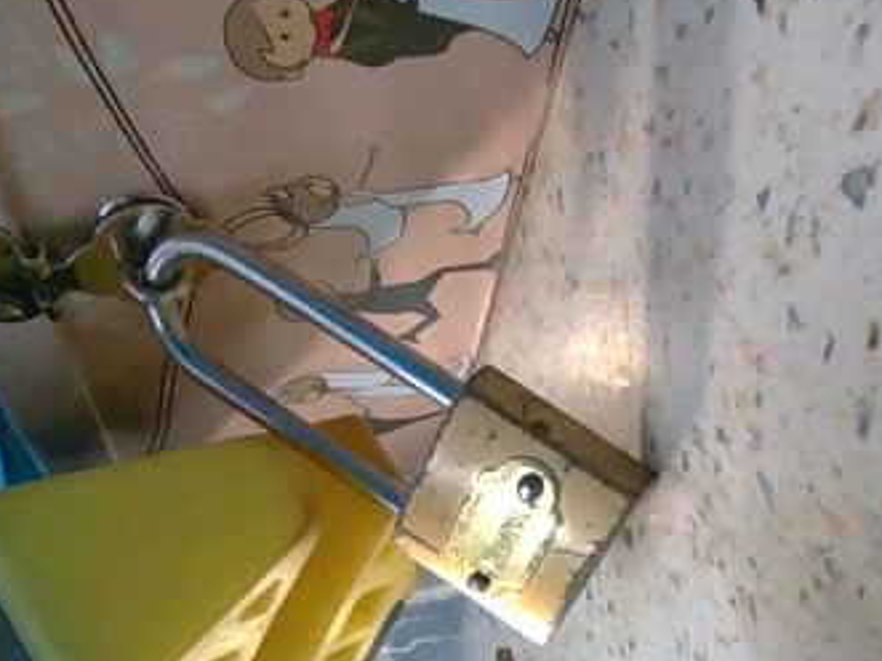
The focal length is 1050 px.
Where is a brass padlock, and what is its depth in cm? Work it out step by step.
Position in the image: (520, 497)
Opposite edges: (128, 253), (599, 559)
Apparent size = sqrt((599 - 128)^2 + (559 - 253)^2) = 562 px
True size ≈ 7.0 cm
Distance from the camera = focal length * true size / apparent size = 1050 * 7.0 / 562 = 13.1 cm
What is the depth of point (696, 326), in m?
0.112
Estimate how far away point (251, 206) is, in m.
0.139
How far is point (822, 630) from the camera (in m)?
0.098
